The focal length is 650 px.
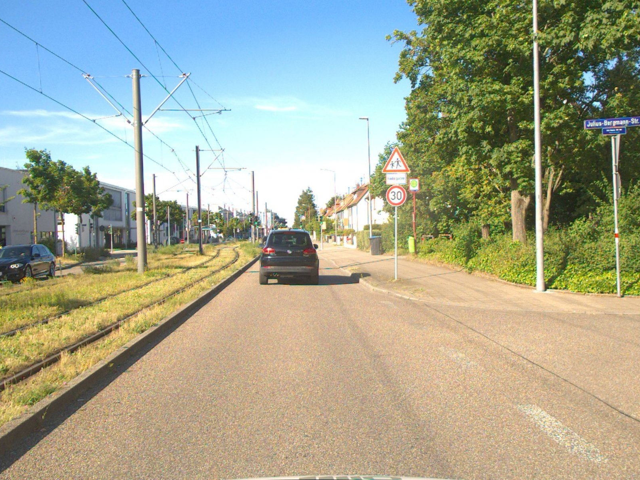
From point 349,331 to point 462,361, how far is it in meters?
2.58

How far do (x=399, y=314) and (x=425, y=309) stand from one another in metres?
0.88

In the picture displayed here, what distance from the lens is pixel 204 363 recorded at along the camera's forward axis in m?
7.89

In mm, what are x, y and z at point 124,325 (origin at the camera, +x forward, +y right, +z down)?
(9857, -2992, 1238)

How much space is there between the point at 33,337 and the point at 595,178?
17375 millimetres

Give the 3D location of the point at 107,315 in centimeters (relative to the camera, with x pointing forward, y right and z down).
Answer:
(1165, -385, 130)

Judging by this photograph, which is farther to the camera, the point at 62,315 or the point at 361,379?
the point at 62,315

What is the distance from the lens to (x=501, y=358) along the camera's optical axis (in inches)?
320

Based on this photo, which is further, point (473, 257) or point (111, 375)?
point (473, 257)

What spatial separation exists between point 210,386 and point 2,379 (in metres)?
2.14

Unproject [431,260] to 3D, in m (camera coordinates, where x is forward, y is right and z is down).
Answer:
(26.13, 4.50, 0.78)

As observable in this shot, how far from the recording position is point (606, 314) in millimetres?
12184

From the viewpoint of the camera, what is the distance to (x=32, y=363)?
763 cm

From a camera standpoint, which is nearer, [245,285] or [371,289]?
[371,289]

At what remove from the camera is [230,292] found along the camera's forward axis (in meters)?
17.3

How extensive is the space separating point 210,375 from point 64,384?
1.54 meters

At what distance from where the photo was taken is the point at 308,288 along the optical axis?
18.6 metres

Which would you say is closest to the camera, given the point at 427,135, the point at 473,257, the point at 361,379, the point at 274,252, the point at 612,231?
the point at 361,379

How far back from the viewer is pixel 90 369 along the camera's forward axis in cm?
702

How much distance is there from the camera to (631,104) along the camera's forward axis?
17.8 m

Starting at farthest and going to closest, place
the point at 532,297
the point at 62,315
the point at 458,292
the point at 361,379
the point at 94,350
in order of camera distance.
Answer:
the point at 458,292 > the point at 532,297 > the point at 62,315 > the point at 94,350 > the point at 361,379

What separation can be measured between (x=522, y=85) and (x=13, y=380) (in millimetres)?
14460

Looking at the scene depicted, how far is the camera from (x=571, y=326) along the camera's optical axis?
35.3 ft
